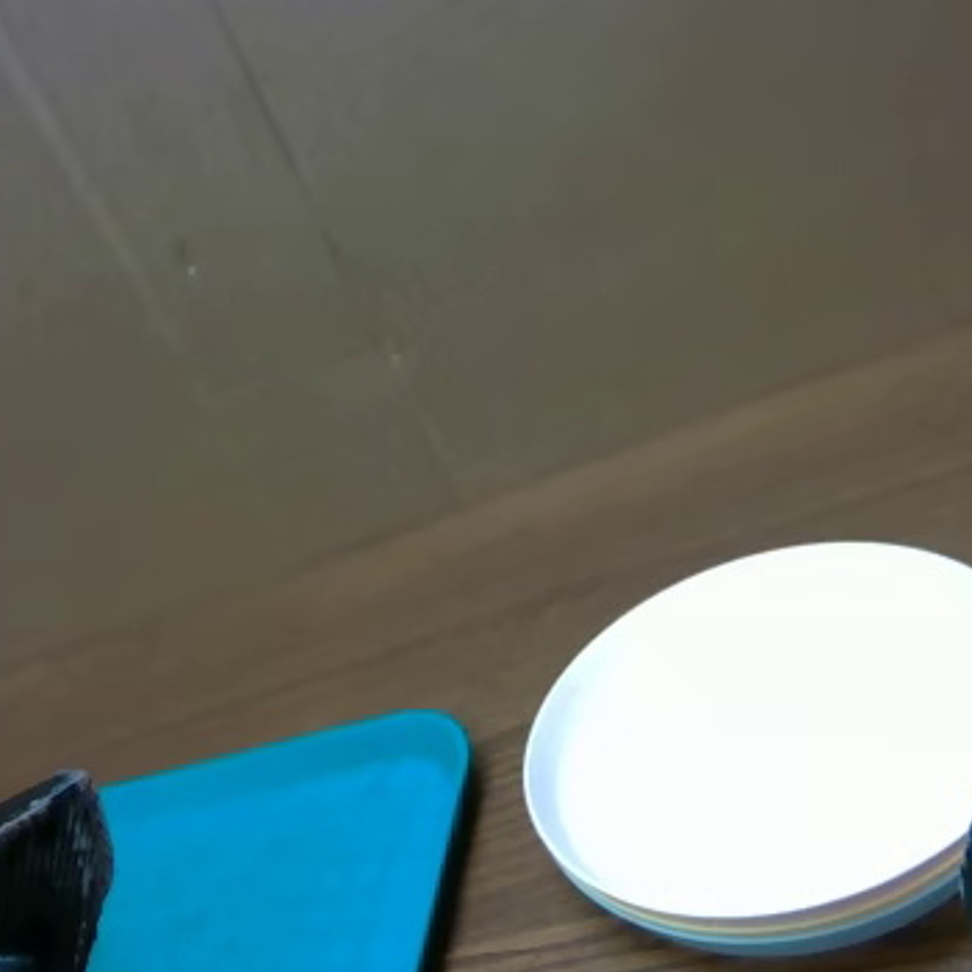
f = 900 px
does the gripper need to shift right to line up with the white plate @ (782, 721)
Write 1 for yes and 0 for no.
1

